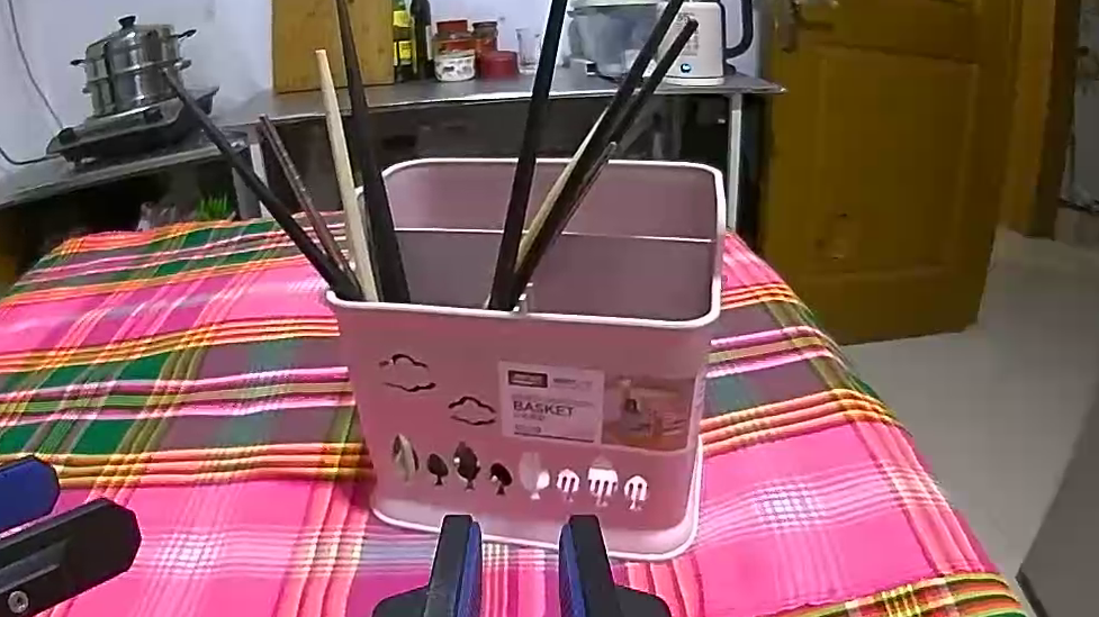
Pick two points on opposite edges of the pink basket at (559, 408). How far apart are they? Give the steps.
Actual size ≈ 13.6 cm
Edge pixels: (341, 338), (705, 363)
Size in the image = √((705 - 341)² + (363 - 338)²) = 365 px
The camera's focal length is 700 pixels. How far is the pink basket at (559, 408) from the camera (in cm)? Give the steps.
Depth = focal length · actual size / size in the image = 700 · 13.6 / 365 = 26.1 cm
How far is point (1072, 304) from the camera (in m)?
1.98
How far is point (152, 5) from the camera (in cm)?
145.6
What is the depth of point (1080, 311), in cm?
191.6
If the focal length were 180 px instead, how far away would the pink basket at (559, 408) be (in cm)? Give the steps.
Depth = focal length · actual size / size in the image = 180 · 13.6 / 365 = 6.7 cm
